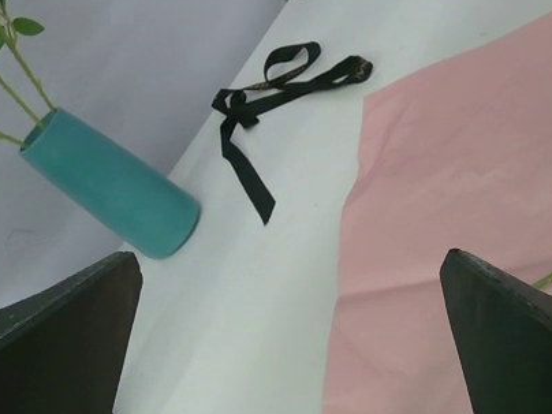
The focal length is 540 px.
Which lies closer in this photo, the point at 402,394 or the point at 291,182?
the point at 402,394

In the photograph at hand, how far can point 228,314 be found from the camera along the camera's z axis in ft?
1.821

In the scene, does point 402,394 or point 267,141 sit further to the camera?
point 267,141

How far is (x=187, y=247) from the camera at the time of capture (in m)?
0.680

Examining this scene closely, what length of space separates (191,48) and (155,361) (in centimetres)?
52.0

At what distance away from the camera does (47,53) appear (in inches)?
29.69

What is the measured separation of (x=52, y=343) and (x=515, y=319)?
0.087 meters

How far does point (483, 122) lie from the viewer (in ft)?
1.567

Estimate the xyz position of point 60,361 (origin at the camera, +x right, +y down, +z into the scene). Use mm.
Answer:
(-41, 29, 102)

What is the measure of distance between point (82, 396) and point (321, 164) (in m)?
0.507

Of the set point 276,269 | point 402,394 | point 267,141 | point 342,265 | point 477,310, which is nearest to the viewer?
point 477,310

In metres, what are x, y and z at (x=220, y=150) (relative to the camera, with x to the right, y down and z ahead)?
(-0.079, -0.081, 0.774)

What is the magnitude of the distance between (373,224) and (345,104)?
0.689 feet

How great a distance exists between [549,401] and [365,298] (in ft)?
1.196

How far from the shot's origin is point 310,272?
0.511 meters

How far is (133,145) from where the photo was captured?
843mm

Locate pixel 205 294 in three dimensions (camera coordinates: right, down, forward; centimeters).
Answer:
(-7.8, 9.7, 60.0)

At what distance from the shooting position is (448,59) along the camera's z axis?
22.24 inches

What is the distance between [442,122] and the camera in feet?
1.676

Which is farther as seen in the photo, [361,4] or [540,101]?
[361,4]

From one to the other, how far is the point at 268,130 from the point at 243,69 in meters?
0.217

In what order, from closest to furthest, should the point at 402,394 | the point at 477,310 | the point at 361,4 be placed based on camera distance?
the point at 477,310 → the point at 402,394 → the point at 361,4

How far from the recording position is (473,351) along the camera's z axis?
124 millimetres
